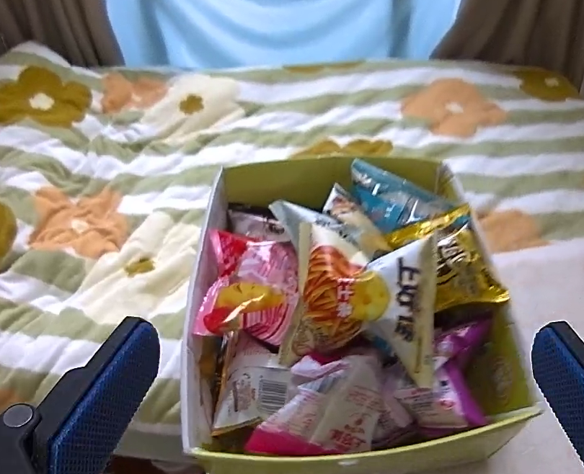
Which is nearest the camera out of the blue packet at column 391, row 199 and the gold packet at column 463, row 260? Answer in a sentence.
It looks like the gold packet is nearer.
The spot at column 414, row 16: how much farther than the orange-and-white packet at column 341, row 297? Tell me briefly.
1095 millimetres, approximately.
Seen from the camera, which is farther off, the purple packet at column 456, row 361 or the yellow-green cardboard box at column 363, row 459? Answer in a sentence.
The purple packet is deeper.
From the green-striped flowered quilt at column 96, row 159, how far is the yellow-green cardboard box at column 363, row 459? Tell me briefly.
960 millimetres
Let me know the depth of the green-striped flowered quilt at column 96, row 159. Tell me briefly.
Close to 999 millimetres.
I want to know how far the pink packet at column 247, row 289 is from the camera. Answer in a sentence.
The camera is 354 millimetres from the pink packet at column 247, row 289.
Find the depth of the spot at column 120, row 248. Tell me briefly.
Estimated at 829 millimetres.
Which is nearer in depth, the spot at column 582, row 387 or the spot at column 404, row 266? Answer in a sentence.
The closer one is the spot at column 582, row 387.
